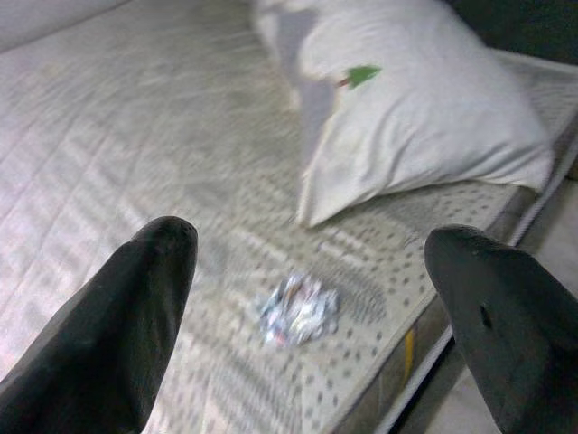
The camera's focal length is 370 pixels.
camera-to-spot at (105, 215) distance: 56.3 centimetres
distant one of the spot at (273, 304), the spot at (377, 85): the spot at (377, 85)
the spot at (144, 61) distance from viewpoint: 90.1 centimetres
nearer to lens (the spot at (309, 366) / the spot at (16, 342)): the spot at (309, 366)
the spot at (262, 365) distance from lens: 38.8 centimetres
